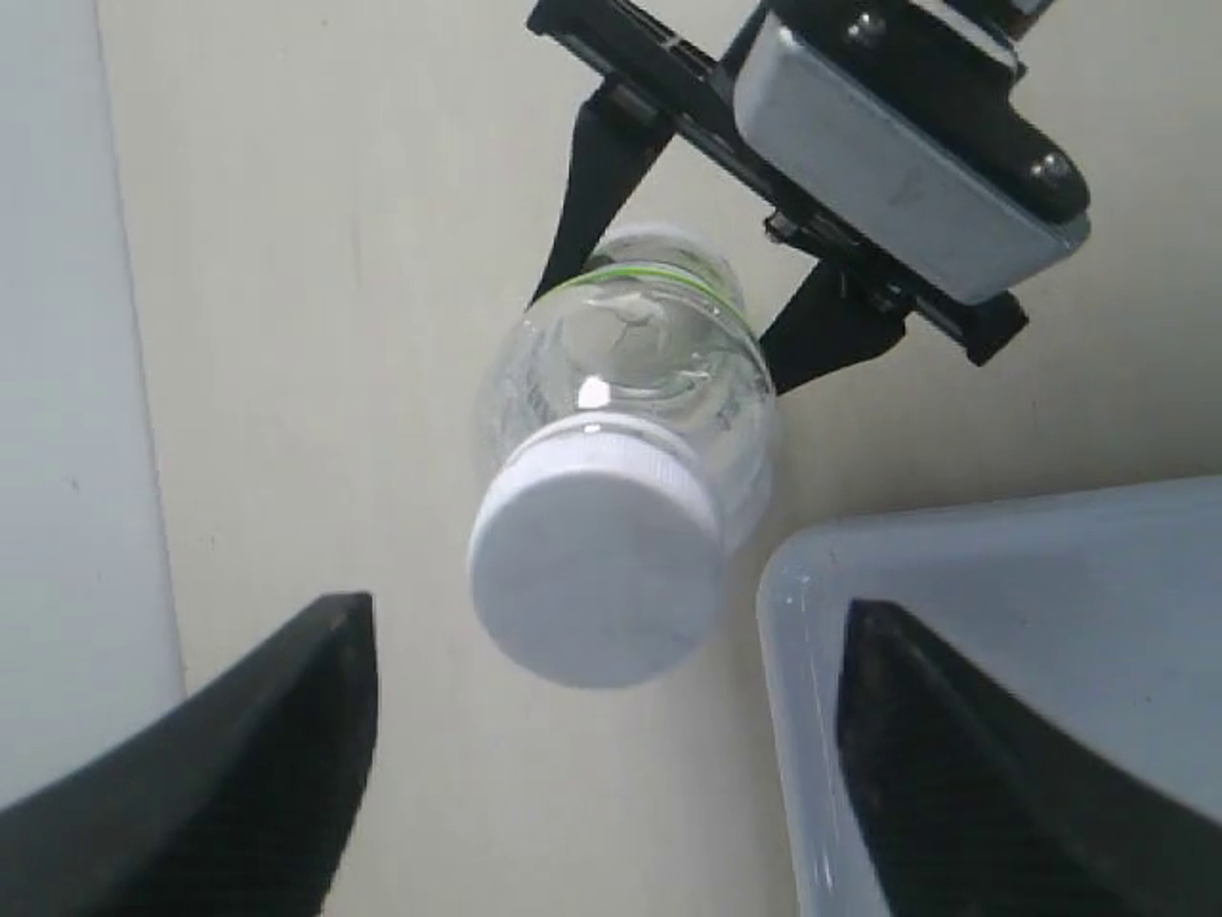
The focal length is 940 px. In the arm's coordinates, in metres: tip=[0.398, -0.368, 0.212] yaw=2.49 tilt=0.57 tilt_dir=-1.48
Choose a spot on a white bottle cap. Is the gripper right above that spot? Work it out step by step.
White bottle cap: pixel (596, 562)
Where the gripper would land: (680, 635)
Gap right in the picture ≈ -0.011 m
Gap up in the picture ≈ 0.011 m
Picture right, in the arm's axes = (cos(yaw), sin(yaw)) = (cos(2.49), sin(2.49)) = (-0.795, 0.606)
Picture up, in the arm's axes = (-sin(yaw), cos(yaw)) = (-0.606, -0.795)
Move = gap right * picture right + gap up * picture up = -0.011 * (-0.795, 0.606) + 0.011 * (-0.606, -0.795) = (0.002, -0.015) m
Target = tip + move = (0.398, -0.368) + (0.002, -0.015) = (0.400, -0.383) m
Distance to move = sqrt(0.002^2 + (-0.015)^2) = 0.015 m
Lined up (within 0.02 m)? 0.015 < 0.02, so yes
